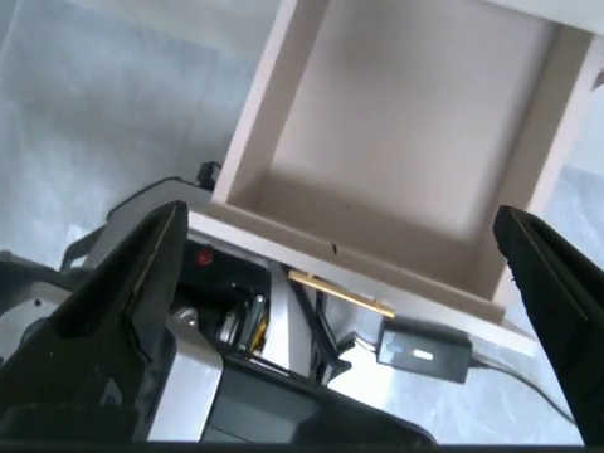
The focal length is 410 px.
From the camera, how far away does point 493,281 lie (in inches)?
17.67

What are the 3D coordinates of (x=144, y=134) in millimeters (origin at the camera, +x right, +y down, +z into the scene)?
(-391, -230, 1030)

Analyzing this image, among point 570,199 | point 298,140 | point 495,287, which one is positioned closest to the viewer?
point 495,287

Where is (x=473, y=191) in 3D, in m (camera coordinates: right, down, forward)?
(0.242, -0.049, 0.571)

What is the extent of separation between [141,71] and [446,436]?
114.5 cm

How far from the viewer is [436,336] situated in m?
0.913

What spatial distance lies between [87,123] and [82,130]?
0.85 inches

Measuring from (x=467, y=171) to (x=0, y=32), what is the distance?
3.861 feet

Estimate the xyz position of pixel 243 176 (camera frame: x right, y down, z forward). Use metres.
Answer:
(-0.073, -0.062, 0.516)

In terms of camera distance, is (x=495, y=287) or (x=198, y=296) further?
(x=198, y=296)

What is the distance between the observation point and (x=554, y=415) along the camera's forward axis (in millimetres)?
916

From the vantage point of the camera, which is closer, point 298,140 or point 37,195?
point 298,140

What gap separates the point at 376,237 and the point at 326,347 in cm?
26.9

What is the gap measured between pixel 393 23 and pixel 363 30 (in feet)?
0.146

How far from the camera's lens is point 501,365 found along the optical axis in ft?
3.080

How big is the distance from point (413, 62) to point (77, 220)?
0.921m

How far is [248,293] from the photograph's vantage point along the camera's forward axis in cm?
84.1

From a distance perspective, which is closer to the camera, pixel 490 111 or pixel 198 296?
pixel 490 111

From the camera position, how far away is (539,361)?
927mm

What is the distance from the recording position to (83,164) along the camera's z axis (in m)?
1.068

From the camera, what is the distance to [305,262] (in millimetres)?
426

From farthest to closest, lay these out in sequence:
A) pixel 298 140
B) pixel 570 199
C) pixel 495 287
pixel 570 199
pixel 298 140
pixel 495 287

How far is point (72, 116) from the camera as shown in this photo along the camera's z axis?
106.4 cm
